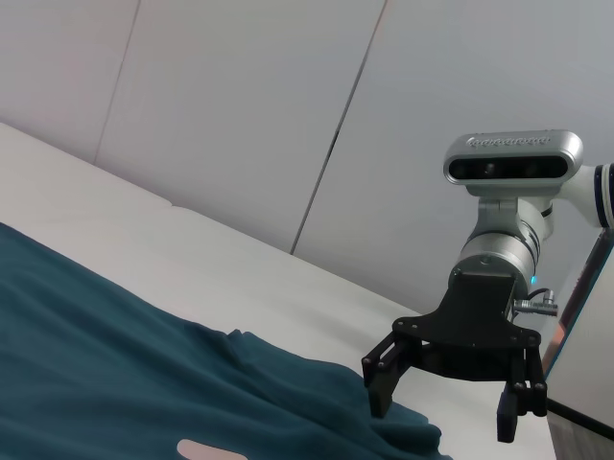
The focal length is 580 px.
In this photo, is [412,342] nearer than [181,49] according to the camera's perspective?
Yes

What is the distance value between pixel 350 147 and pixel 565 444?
1816 millimetres

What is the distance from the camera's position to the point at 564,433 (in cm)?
227.4

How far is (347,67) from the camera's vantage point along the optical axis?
872 mm

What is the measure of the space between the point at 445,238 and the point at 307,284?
0.227 metres

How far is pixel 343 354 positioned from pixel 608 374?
77.18 inches

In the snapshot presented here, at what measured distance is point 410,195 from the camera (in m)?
0.873

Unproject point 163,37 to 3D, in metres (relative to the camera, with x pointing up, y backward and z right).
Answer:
(0.314, -0.938, -0.218)

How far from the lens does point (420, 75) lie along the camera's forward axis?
0.847 m

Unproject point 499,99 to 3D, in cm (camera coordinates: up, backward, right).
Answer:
(18.9, -82.3, 27.7)

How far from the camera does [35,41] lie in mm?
993

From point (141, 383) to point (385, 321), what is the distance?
0.421 m

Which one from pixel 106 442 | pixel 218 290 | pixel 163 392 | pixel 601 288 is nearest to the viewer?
pixel 106 442

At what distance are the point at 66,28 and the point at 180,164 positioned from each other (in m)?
0.295

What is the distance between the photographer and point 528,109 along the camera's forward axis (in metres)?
0.815

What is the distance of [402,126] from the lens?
0.863 metres

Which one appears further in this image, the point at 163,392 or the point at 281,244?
the point at 281,244

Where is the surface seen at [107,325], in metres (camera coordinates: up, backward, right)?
(-0.072, -0.464, -0.152)

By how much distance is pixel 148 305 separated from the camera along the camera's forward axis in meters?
0.534

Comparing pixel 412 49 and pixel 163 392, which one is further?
pixel 412 49

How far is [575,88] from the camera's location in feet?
2.610

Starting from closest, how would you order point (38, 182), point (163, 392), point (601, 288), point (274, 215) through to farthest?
point (163, 392) < point (38, 182) < point (274, 215) < point (601, 288)

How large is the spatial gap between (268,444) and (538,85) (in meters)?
0.646
